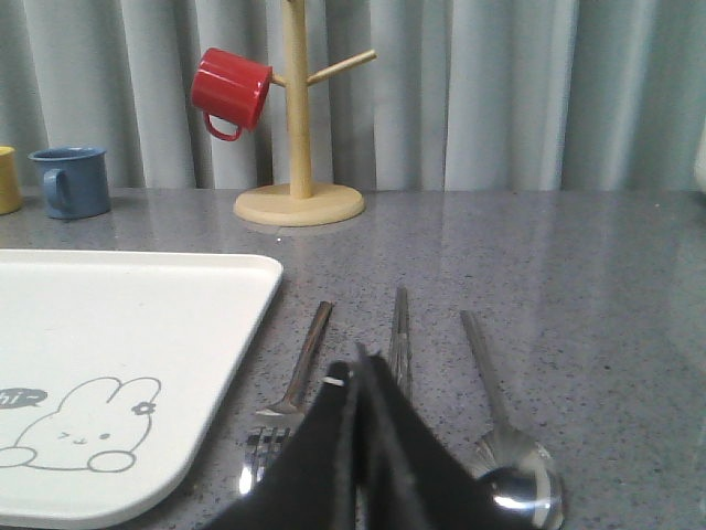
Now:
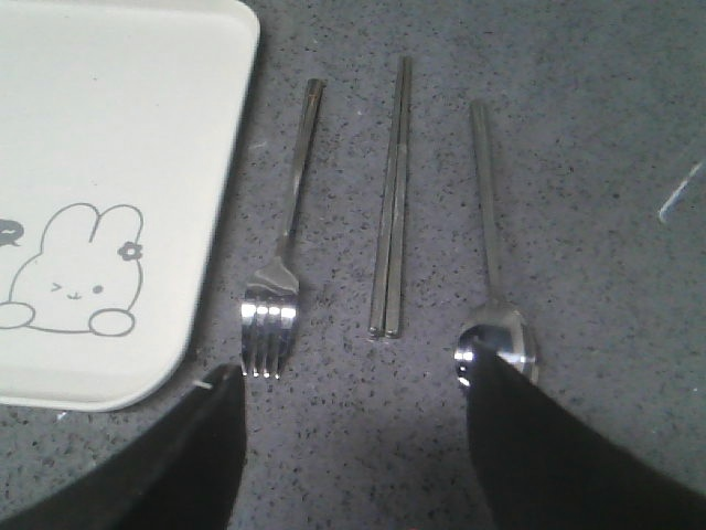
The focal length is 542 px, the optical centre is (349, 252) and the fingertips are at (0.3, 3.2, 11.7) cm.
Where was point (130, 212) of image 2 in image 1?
[150, 382]
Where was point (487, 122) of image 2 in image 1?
[476, 322]
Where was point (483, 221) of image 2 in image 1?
[485, 384]
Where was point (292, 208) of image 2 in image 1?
[302, 376]
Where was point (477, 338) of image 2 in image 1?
[495, 483]
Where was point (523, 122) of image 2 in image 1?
[509, 323]
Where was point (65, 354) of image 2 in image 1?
[56, 487]
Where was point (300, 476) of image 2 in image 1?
out of view
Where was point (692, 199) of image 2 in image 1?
[680, 368]
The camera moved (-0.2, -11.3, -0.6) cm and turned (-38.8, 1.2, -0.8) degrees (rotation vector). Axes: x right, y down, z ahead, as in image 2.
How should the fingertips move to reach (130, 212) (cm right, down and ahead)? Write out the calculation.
Match in image 1: (150, 382)
Lens distortion: small
Corrected for the turn = (150, 382) rotated by (38.8, -1.2, 0.8) degrees = (121, -8)
Shift in y = -8 - 212 = -220 px
Pixels from centre = -8 - 252 = -260 px
Depth = (focal length × move down - pixels from centre × move ahead) / shift = (542 × (-11.3) - (-260) × (-0.6)) / (-220) = (-6124.6 - 156) / (-220) = -6280.6 / (-220) = 28.5 cm
Right of the camera = (x - centre x) × depth / focal length = (130 - 349) × 28.5 / 542 = -11.5 cm
Down from the camera = (y - centre y) × depth / focal length = (212 - 252) × 28.5 / 542 = -2.1 cm
Offset = (right, down, depth) - fingertips = (-11.5, -2.1, 28.5) - (0.3, 3.2, 11.7) = (-11.8, -5.3, 16.8) cm
Between the fingers? no
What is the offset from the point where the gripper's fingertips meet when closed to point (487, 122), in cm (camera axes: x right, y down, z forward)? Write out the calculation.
Match in image 1: (476, 322)
Lens distortion: small
Corrected for the turn = (476, 322) rotated by (38.8, -1.2, 0.8) degrees = (485, -76)
Shift in y = -76 - 122 = -198 px
Pixels from centre = -76 - 252 = -328 px
Depth = (focal length × move down - pixels from centre × move ahead) / shift = (542 × (-11.3) - (-328) × (-0.6)) / (-198) = (-6124.6 - 196.8) / (-198) = -6321.4 / (-198) = 31.9 cm
Right of the camera = (x - centre x) × depth / focal length = (487 - 349) × 31.9 / 542 = 8.1 cm
Down from the camera = (y - centre y) × depth / focal length = (122 - 252) × 31.9 / 542 = -7.7 cm
Offset = (right, down, depth) - fingertips = (8.1, -7.7, 31.9) - (0.3, 3.2, 11.7) = (7.8, -10.9, 20.2) cm
Between the fingers? no
